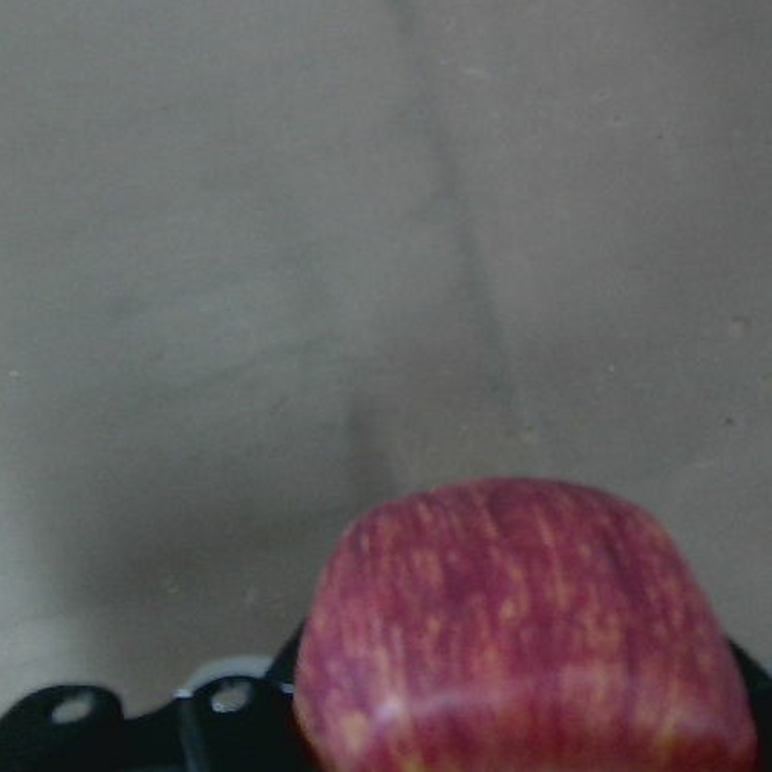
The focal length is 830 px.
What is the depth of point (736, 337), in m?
0.168
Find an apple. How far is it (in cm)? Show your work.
Pixel: (506, 623)
Endpoints: (306, 625), (718, 625)
Size in the image = 718 - 306 = 412 px
Real size ≈ 5.5 cm
Depth = focal length · real size / size in the image = 830 · 5.5 / 412 = 11.1 cm
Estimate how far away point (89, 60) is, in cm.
16.6
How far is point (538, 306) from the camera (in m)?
0.169
